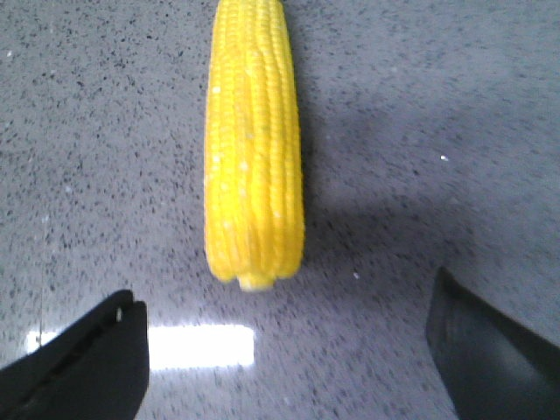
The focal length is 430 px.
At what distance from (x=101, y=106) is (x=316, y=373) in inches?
7.77

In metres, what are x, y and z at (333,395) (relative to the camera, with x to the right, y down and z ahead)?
(0.031, 0.108, 0.239)

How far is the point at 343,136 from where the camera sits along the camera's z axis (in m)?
0.257

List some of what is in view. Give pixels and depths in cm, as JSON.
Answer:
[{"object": "corn", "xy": [253, 149], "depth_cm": 20.8}]

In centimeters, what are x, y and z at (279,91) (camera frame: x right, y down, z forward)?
(0.1, -5.5, 21.8)

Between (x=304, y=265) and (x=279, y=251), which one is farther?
(x=304, y=265)

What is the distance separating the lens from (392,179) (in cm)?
25.4

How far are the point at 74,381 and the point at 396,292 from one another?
19.7 centimetres

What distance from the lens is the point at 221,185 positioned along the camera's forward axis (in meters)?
0.208

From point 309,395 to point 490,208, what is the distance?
0.149 metres

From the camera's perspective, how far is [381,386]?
24.0 cm

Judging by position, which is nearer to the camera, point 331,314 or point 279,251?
point 279,251

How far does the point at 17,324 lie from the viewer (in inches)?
9.49

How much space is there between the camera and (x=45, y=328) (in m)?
0.241

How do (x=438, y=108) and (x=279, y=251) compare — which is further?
(x=438, y=108)

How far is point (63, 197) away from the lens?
250mm

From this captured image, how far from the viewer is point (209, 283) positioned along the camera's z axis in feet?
0.805

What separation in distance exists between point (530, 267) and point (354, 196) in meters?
0.108
